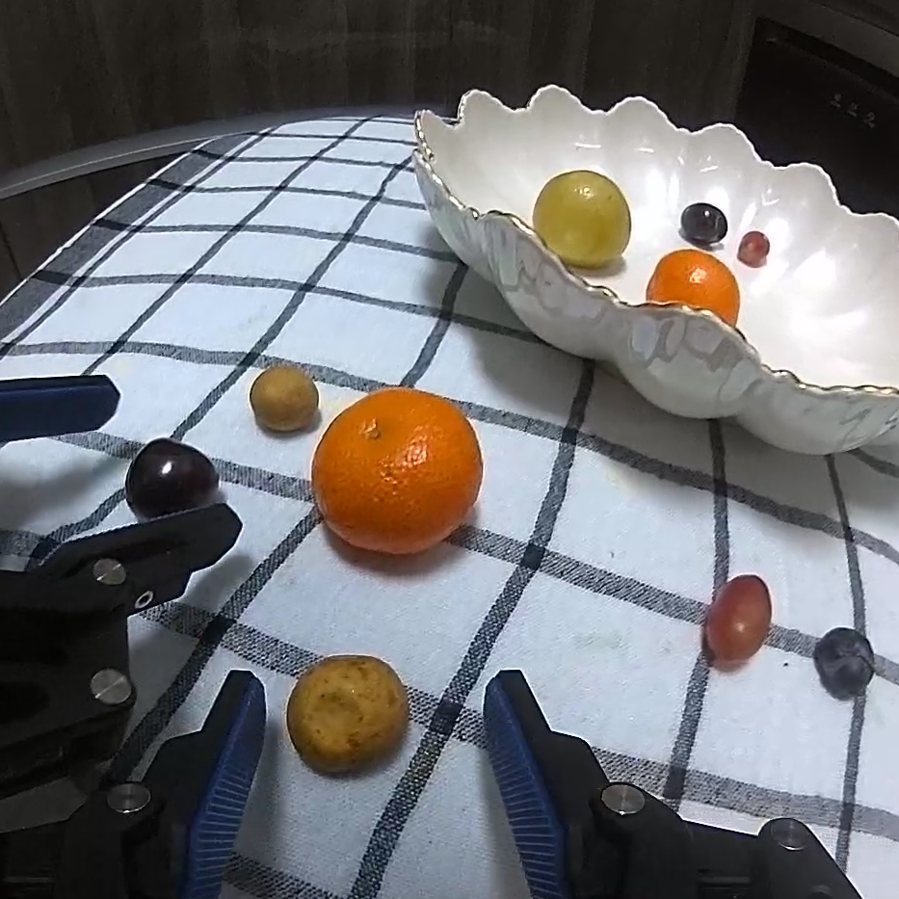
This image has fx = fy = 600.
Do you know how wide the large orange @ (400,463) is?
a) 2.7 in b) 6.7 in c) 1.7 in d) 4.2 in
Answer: c
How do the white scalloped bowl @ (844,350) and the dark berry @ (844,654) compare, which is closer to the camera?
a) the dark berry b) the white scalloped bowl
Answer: a
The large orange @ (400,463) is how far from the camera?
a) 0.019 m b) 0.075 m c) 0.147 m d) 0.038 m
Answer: c
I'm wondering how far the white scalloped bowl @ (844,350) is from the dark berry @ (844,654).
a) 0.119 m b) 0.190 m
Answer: b
